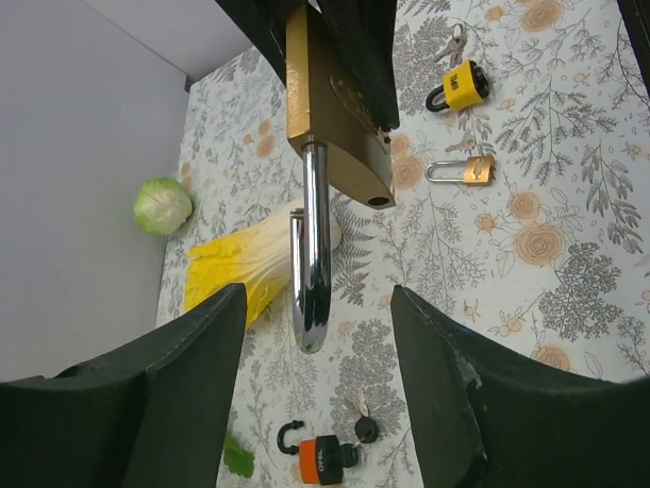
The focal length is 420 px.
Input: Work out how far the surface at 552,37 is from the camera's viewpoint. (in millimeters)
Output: 435 mm
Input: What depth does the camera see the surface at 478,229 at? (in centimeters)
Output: 42.0 cm
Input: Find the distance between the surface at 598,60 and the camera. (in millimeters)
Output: 400 mm
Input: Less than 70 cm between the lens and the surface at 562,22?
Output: yes
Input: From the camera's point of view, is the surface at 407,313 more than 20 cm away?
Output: no
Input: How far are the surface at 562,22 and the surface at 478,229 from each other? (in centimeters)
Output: 23.6 cm
